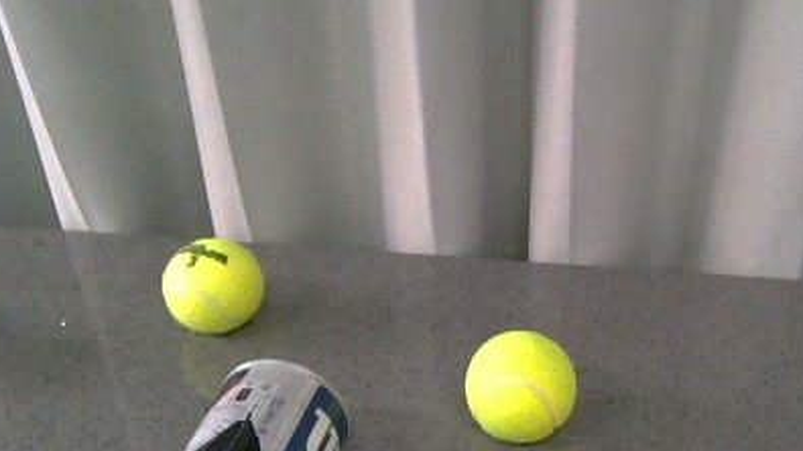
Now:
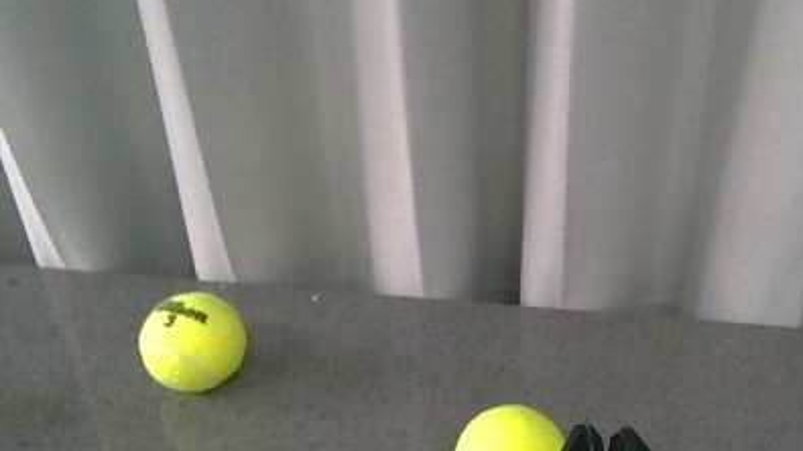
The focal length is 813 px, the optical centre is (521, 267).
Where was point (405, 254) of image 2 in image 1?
[418, 216]
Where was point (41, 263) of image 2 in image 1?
[66, 225]
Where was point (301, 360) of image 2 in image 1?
[317, 309]
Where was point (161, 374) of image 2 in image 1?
[183, 314]
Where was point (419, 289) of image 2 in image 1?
[430, 247]
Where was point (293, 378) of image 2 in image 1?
[309, 324]
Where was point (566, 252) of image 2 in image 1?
[572, 207]
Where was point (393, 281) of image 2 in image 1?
[405, 240]
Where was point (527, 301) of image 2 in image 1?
[535, 257]
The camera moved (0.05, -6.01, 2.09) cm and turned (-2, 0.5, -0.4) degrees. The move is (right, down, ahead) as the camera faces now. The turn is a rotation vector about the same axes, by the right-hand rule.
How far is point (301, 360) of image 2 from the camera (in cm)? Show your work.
Match in image 1: (317, 309)
Lens distortion: small
Corrected for the turn = (317, 309) rotated by (2, -0.5, 0.4) degrees = (309, 279)
Parallax in y = 279 − 360 = -81 px
Pixels from centre = 279 − 267 = 12 px
Depth = (focal length × move down − pixels from centre × move ahead) ÷ parallax = (813 × (-6.01) − 12 × 2.09) ÷ (-81) = (-4886.13 − 25.08) ÷ (-81) = -4911.21 ÷ (-81) = 60.6 cm
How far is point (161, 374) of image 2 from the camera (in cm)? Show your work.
Match in image 1: (183, 314)
Lens distortion: small
Corrected for the turn = (183, 314) rotated by (2, -0.5, 0.4) degrees = (175, 283)
Parallax in y = 283 − 374 = -91 px
Pixels from centre = 283 − 267 = 16 px
Depth = (focal length × move down − pixels from centre × move ahead) ÷ parallax = (813 × (-6.01) − 16 × 2.09) ÷ (-91) = (-4886.13 − 33.44) ÷ (-91) = -4919.57 ÷ (-91) = 54.1 cm
